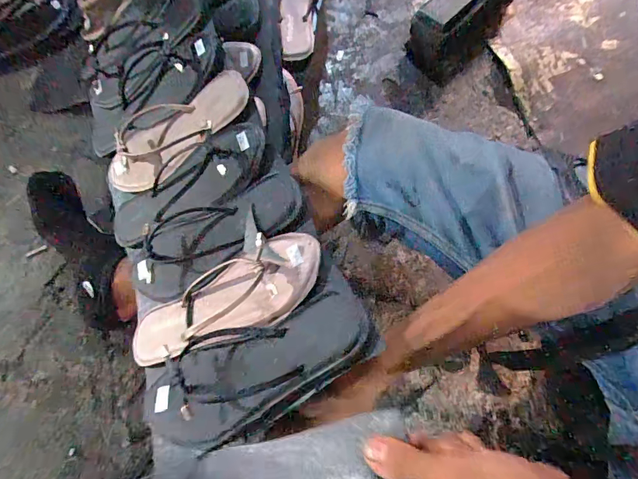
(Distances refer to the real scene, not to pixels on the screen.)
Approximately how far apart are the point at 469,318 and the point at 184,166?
0.386 meters

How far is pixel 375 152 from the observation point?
419 mm

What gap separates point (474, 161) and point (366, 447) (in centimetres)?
29.4

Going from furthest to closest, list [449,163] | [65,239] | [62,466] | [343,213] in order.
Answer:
[65,239]
[62,466]
[343,213]
[449,163]

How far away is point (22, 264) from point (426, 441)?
65.0 cm

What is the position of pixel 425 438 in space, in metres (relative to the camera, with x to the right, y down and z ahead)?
(0.074, 0.139, 0.272)

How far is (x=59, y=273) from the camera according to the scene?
0.588 metres

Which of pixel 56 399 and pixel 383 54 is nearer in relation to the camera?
pixel 56 399

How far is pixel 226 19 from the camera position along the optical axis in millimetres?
577

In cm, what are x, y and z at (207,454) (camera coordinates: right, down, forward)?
(-10.6, 20.4, 37.0)

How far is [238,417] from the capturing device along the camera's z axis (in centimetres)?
36.6

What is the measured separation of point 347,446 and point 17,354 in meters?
0.534

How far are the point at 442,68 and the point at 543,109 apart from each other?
0.183 metres

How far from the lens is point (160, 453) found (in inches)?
15.48

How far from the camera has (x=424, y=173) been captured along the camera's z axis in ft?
1.340

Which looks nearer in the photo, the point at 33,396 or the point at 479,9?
the point at 33,396

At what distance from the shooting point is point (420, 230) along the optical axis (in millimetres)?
425

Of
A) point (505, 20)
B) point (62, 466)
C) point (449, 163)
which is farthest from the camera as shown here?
point (505, 20)

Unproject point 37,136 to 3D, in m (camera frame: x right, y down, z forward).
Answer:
(-0.475, -0.173, 0.657)

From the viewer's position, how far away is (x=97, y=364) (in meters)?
0.569

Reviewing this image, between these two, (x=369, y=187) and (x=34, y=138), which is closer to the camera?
(x=369, y=187)

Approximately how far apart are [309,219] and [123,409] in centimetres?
39.1

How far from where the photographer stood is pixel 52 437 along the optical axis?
540 millimetres
